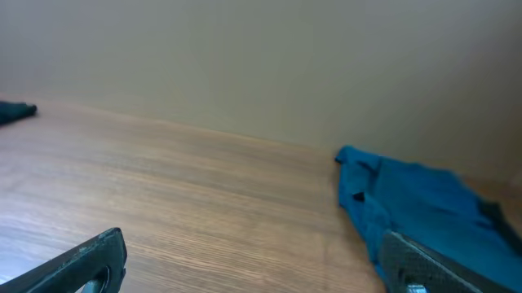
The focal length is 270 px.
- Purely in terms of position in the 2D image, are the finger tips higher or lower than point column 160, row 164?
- The finger tips are lower in the 2D image.
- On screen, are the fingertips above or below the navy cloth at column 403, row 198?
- The fingertips appear below the navy cloth at column 403, row 198 in the image.
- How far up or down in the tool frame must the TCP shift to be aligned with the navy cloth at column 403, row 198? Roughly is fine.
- The gripper's vertical error to the navy cloth at column 403, row 198, expressed in its own frame, is 18 centimeters down.
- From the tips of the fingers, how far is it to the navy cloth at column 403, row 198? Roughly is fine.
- Measured at the fingertips, my distance to the navy cloth at column 403, row 198 is 41 centimeters.
